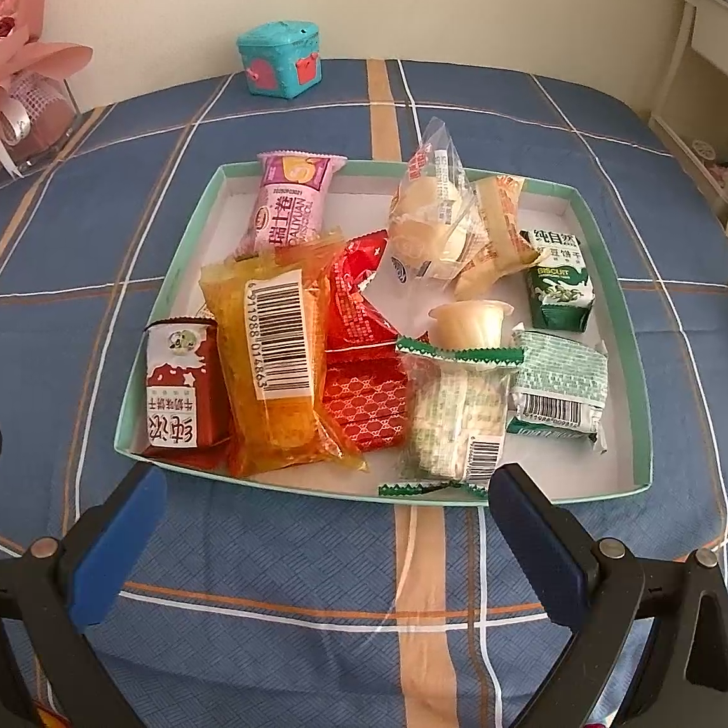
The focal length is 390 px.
estimated width of the pale yellow jelly cup at pixel [463, 324] = 2.5 centimetres
depth order the teal toy box vs the pale yellow jelly cup at pixel [463, 324] - farther = The teal toy box
